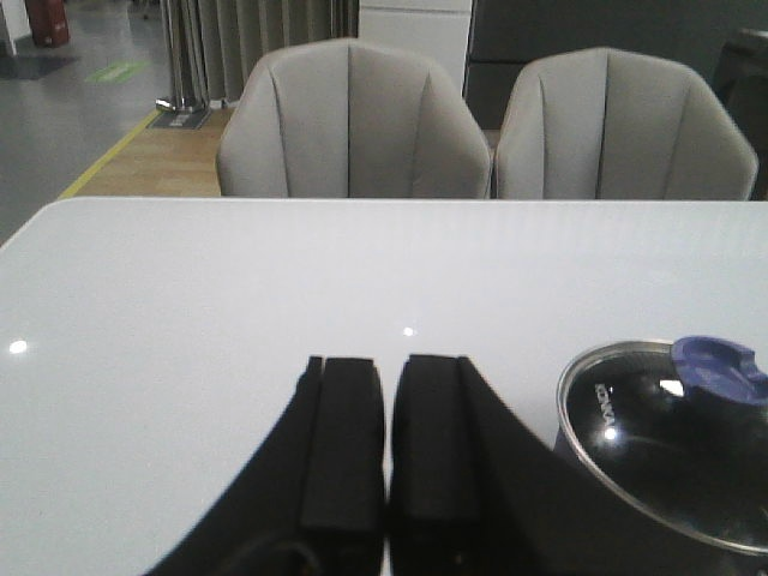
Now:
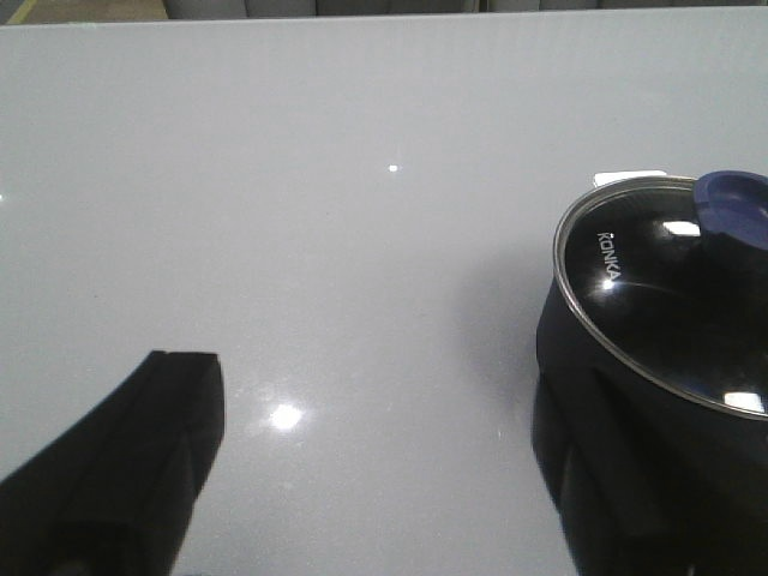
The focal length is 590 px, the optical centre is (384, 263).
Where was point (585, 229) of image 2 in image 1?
[584, 383]
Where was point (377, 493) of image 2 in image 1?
out of view
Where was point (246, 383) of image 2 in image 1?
hidden
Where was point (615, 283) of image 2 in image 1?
[610, 428]
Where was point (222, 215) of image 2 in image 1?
[261, 360]
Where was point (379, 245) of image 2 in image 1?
hidden
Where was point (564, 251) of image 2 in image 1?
[566, 400]
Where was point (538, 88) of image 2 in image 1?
[542, 263]
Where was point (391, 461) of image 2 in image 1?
out of view
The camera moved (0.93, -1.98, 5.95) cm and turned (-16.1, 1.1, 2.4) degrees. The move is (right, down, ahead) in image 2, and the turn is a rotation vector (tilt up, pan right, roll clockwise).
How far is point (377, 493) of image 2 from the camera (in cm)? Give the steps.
In image 1: out of view, so can't triangulate
Depth ≈ 33.3 cm
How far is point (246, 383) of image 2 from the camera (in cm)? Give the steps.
In image 1: hidden, so can't triangulate
Depth ≈ 37.8 cm
